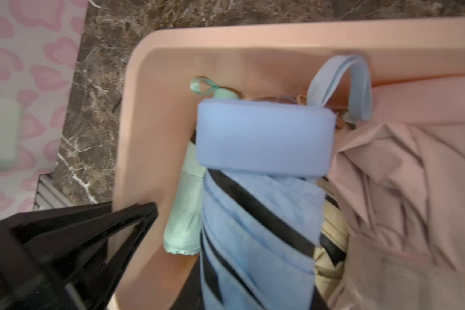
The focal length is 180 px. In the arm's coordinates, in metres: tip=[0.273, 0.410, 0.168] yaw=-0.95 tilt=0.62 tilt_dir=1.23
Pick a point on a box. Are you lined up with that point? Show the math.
Box: at (148, 128)
Going straight down, the gripper lands at: (285, 195)
Offset right in the image ≈ -0.092 m
Offset up in the image ≈ 0.068 m
Image right, in the arm's axes = (cos(yaw), sin(yaw)) = (cos(-0.95), sin(-0.95)) = (0.582, -0.813)
Image up, in the arm's axes = (-sin(yaw), cos(yaw)) = (0.813, 0.582)
Move = offset right × image right + offset up × image up = -0.092 × (0.582, -0.813) + 0.068 × (0.813, 0.582) = (0.002, 0.114) m
Goal = tip + move = (0.273, 0.410) + (0.002, 0.114) = (0.275, 0.524) m
Distance to move = √(0.002² + 0.114²) = 0.114 m
Lined up (within 0.02 m)? 0.114 ≥ 0.02, so no
